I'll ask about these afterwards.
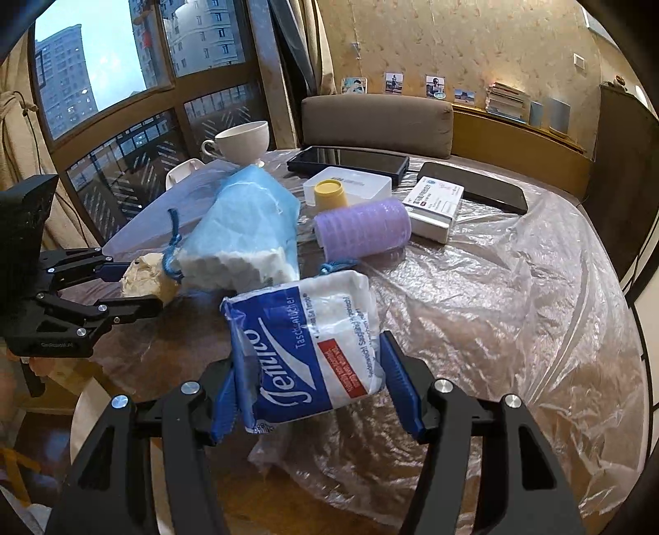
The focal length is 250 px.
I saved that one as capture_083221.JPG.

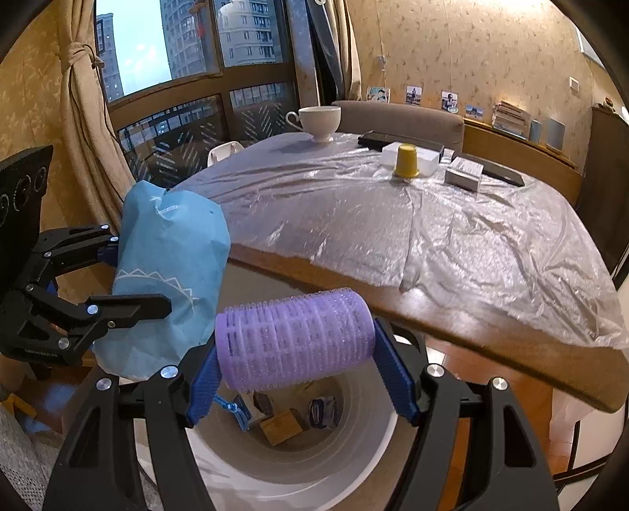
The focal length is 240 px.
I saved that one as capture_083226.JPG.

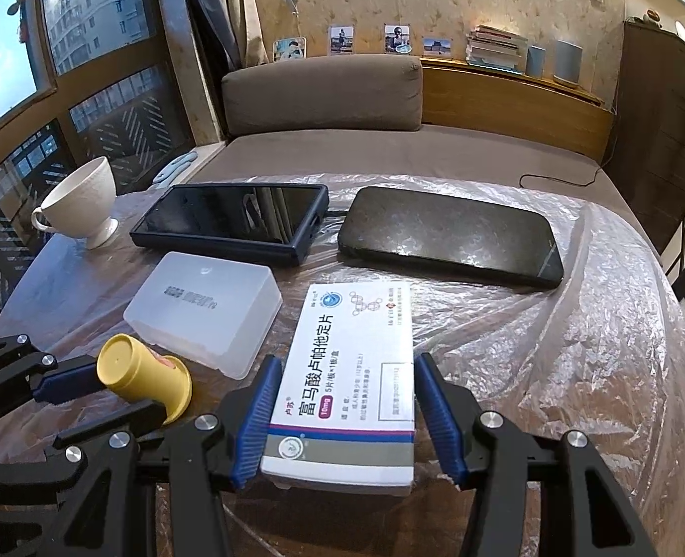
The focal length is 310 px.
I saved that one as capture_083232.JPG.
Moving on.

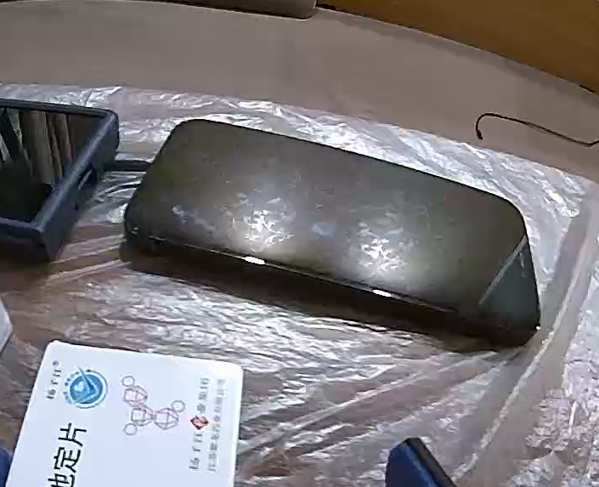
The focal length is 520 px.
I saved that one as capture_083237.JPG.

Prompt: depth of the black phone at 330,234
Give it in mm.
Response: 168

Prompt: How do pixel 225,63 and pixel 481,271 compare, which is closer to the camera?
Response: pixel 481,271

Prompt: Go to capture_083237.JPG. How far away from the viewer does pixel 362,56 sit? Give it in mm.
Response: 1116

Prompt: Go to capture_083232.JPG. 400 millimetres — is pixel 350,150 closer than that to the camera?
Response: No

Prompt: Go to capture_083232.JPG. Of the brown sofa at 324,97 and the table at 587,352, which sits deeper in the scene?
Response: brown sofa

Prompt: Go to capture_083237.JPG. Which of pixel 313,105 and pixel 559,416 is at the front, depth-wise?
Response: pixel 559,416

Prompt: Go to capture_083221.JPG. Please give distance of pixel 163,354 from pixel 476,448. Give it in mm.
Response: 206

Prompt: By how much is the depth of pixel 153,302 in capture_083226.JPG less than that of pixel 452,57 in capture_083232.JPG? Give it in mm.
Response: 944

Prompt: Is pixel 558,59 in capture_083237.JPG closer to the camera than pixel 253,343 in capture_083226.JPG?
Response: No

